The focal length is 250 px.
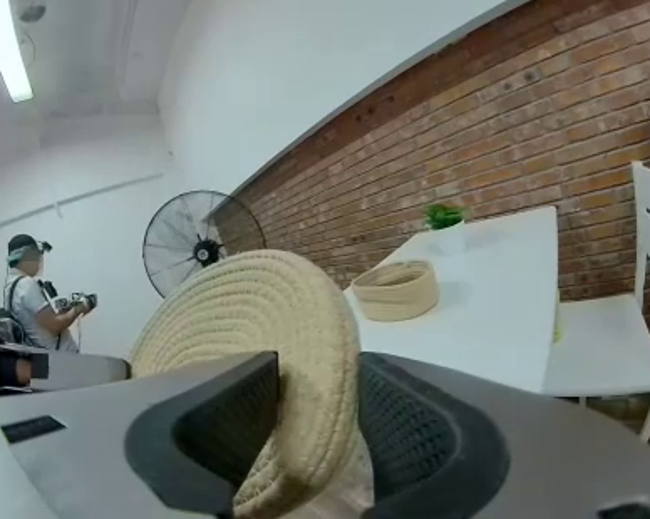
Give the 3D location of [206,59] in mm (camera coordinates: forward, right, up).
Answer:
(1540, -937, 1576)

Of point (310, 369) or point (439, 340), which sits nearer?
point (310, 369)

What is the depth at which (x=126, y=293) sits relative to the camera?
2234 millimetres

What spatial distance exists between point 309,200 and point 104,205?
7.705ft

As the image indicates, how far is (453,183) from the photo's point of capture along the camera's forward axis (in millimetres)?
966

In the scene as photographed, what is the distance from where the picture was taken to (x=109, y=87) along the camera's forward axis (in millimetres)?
1900

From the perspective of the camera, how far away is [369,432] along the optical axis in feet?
0.32

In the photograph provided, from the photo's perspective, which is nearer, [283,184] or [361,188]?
[361,188]

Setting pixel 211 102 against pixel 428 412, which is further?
pixel 211 102

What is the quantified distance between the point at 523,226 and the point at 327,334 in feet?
2.83

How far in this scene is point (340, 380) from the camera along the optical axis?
107mm

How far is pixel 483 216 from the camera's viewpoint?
937mm

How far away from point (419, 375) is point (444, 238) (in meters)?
0.73

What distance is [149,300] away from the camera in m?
2.38

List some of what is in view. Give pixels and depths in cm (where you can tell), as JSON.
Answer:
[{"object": "person", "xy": [36, 298]}, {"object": "box", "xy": [394, 292], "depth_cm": 51.9}]

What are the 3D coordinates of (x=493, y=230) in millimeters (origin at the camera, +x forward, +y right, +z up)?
(789, 584, 92)

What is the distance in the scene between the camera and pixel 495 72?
67.0 cm

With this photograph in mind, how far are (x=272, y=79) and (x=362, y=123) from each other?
60.4cm
